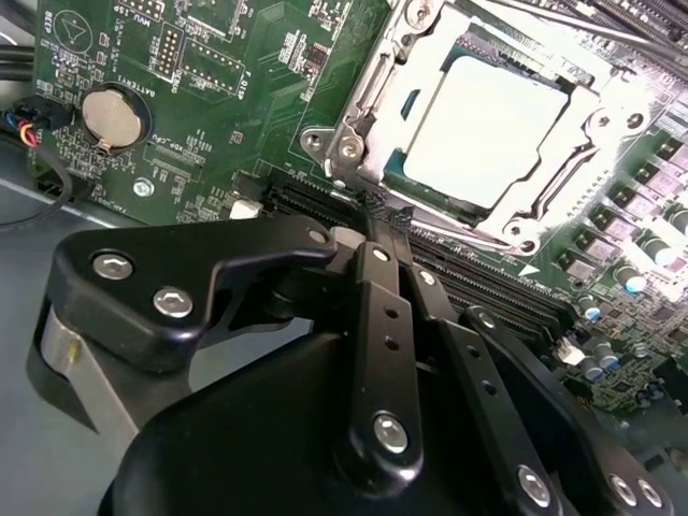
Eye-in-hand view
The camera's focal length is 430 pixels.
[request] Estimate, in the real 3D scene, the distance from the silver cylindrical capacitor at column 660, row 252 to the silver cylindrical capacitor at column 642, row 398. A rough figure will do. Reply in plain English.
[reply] The direct distance between the silver cylindrical capacitor at column 660, row 252 and the silver cylindrical capacitor at column 642, row 398 works out to 4 in.
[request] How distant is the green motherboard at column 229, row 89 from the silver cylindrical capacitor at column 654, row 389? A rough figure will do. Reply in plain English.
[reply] Taking depth into account, the silver cylindrical capacitor at column 654, row 389 and the green motherboard at column 229, row 89 are 9 in apart.
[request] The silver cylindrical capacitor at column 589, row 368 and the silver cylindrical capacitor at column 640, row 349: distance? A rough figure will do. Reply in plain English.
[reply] Measured point to point, the silver cylindrical capacitor at column 589, row 368 and the silver cylindrical capacitor at column 640, row 349 are 1 in apart.
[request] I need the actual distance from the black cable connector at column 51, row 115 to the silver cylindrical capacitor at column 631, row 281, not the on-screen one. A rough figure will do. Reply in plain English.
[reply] The real-world distance between the black cable connector at column 51, row 115 and the silver cylindrical capacitor at column 631, row 281 is approximately 9 in.
